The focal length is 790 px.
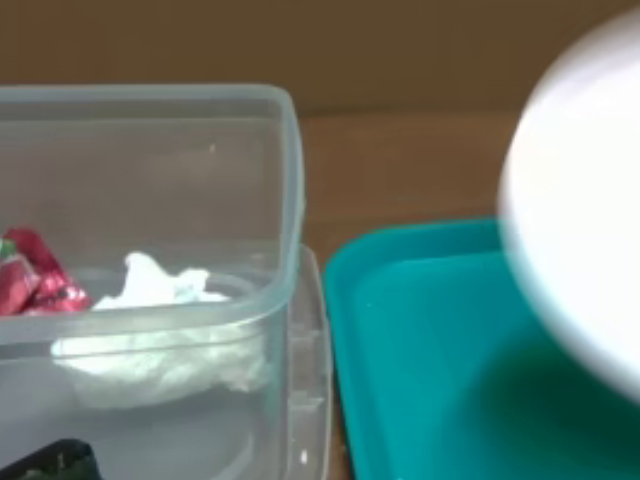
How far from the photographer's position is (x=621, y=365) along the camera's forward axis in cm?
23.1

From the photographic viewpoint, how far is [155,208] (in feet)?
1.39

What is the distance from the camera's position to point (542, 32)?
609mm

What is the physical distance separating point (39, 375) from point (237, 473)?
7.9 centimetres

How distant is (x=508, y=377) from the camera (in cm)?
35.8

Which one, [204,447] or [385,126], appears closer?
[204,447]

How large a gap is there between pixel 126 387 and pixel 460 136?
375 mm

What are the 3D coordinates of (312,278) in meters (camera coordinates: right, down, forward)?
(-0.002, 0.020, 0.415)

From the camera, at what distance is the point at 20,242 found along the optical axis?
0.39 metres

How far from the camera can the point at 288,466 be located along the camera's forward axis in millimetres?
322

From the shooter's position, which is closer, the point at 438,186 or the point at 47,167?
the point at 47,167

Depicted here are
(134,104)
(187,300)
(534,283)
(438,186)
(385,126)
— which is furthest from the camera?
(385,126)

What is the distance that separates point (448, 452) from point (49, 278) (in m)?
0.20

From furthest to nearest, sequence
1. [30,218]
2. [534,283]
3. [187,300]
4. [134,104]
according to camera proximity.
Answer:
[30,218] > [134,104] > [187,300] > [534,283]

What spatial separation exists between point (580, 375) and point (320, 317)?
0.13 meters

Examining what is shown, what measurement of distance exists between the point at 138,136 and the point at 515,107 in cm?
34.7

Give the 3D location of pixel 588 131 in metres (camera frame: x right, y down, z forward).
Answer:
(0.102, -0.041, 0.286)

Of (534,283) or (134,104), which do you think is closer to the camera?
(534,283)

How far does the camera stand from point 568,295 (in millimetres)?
246

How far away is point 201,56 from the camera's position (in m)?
0.60

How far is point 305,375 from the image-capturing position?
36.1cm

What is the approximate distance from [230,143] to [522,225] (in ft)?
0.60

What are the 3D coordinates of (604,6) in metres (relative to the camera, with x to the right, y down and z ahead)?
(0.230, -0.191, 0.601)
